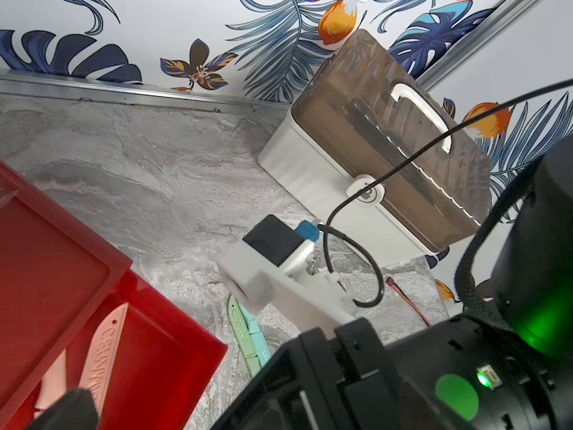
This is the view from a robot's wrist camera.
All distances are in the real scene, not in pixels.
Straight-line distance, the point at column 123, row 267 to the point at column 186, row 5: 15.8 inches.
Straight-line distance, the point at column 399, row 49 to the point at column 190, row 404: 28.1 inches.
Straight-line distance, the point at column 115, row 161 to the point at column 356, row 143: 13.9 inches.
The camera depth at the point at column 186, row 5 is 18.1 inches.
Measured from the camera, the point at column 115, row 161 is 18.1 inches away.
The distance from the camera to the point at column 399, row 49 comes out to 27.8 inches.
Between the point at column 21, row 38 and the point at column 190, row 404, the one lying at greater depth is the point at column 21, row 38.
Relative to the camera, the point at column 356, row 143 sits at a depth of 19.6 inches.
